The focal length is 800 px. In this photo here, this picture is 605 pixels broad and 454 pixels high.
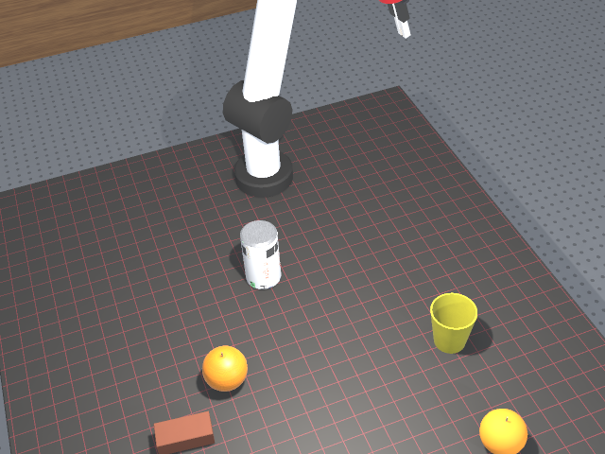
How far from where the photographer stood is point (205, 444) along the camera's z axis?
126.1 cm

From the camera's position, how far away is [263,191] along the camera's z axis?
5.393 ft

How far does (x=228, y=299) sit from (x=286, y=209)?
255 mm

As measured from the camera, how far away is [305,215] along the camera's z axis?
1.62 metres

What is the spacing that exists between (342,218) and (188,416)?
53.1cm

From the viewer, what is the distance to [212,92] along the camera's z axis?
3.17 metres

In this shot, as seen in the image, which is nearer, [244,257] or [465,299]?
[465,299]

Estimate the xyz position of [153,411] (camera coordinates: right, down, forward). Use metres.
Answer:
(-0.243, 0.302, 1.311)

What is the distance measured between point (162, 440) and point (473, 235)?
708 mm

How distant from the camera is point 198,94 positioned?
315.9 cm

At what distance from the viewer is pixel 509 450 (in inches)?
46.93

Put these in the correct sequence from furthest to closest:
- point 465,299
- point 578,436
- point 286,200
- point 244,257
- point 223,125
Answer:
1. point 223,125
2. point 286,200
3. point 244,257
4. point 465,299
5. point 578,436

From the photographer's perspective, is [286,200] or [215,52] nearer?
[286,200]

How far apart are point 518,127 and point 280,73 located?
164.2 centimetres

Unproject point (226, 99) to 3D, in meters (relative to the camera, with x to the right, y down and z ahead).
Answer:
(-0.148, -0.247, 1.560)

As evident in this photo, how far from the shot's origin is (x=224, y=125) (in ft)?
9.88

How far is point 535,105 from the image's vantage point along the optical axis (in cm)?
301.6
